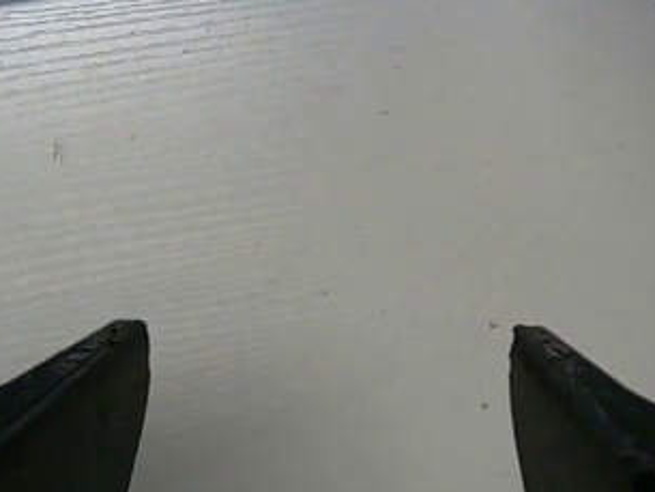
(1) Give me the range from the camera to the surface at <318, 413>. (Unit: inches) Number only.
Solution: 13.1
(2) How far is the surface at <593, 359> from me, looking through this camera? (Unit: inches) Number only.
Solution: 14.9
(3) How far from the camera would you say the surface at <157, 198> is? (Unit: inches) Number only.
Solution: 12.1
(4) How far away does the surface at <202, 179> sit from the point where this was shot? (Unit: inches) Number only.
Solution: 12.2
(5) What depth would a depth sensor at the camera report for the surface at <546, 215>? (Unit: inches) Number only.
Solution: 14.3
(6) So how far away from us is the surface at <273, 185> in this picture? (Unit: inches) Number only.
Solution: 12.6
